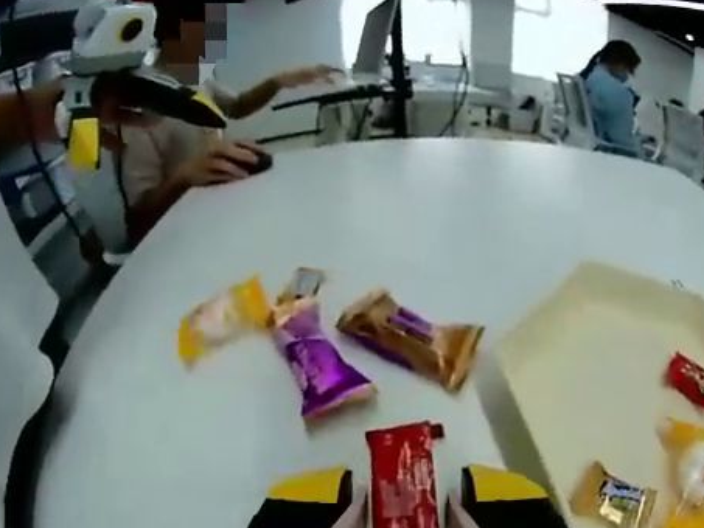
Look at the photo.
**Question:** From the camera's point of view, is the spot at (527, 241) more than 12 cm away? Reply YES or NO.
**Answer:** YES

